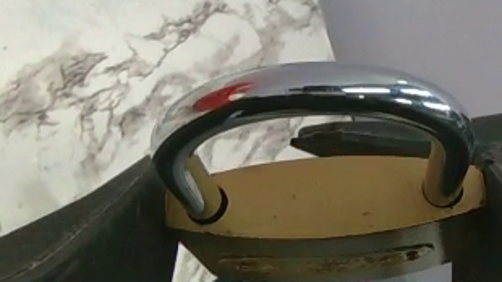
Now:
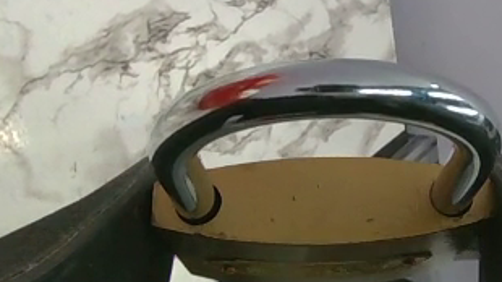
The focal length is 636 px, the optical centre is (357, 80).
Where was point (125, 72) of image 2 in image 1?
[42, 121]
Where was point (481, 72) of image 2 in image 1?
[423, 69]
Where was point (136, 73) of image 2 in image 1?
[55, 121]
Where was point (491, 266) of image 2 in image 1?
on the gripper
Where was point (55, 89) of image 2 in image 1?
out of view
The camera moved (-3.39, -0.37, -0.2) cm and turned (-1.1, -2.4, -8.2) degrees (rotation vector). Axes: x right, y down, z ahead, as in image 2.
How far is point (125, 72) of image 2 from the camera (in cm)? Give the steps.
In image 1: (42, 121)
Lens distortion: small
With the camera's turn undone = (42, 121) rotated by (1.1, 2.4, 8.2) degrees = (73, 66)
Parallax in x = 73 - 125 = -52 px
Pixels from centre = 73 - 357 = -284 px
Depth = (focal length × move right - pixels from centre × move ahead) / parallax = (636 × (-3.39) - (-284) × (-0.2)) / (-52) = (-2156.04 - 56.8) / (-52) = -2212.84 / (-52) = 42.6 cm
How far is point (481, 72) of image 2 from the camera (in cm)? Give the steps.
In image 1: (423, 69)
Lens distortion: small
With the camera's turn undone = (423, 69) rotated by (1.1, 2.4, 8.2) degrees = (452, 68)
Parallax in x = 452 - 481 = -29 px
Pixels from centre = 452 - 357 = 95 px
Depth = (focal length × move right - pixels from centre × move ahead) / parallax = (636 × (-3.39) - 95 × (-0.2)) / (-29) = (-2156.04 - (-19)) / (-29) = -2137.04 / (-29) = 73.7 cm
